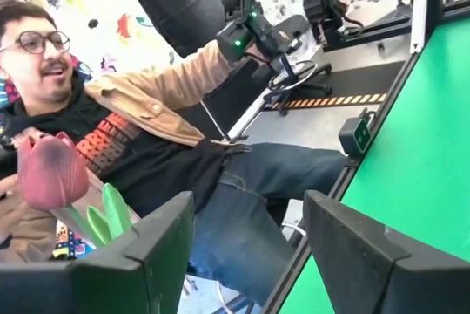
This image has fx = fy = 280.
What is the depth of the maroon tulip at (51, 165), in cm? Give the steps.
True size: about 4.4 cm
Opposite edges: (47, 135), (57, 208)
Size in the image = sqrt((57 - 47)^2 + (208 - 135)^2) = 74 px
Depth = focal length * true size / size in the image = 280 * 4.4 / 74 = 16.6 cm
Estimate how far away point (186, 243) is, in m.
0.089
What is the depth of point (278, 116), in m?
2.465
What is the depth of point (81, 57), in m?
1.628
